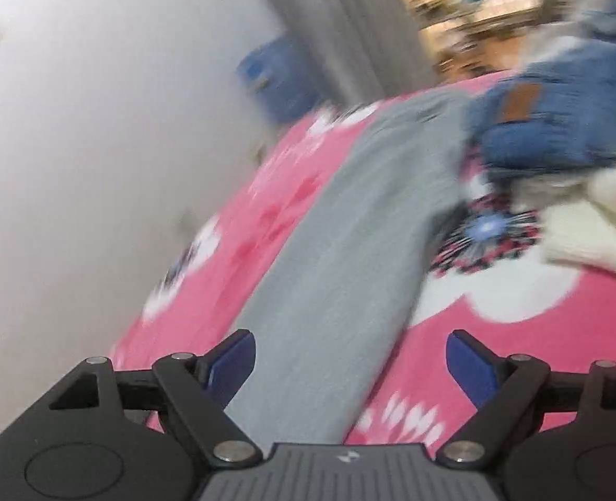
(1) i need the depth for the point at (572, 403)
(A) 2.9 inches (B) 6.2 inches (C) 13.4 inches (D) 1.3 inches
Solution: (A)
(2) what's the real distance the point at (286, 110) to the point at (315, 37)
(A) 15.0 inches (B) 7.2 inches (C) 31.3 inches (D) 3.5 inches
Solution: (A)
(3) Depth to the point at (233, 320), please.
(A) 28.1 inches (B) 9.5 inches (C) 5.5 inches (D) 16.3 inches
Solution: (D)
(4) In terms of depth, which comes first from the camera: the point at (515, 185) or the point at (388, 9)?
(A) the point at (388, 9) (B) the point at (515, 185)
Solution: (B)
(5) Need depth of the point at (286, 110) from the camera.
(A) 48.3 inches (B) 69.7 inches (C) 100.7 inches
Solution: (B)
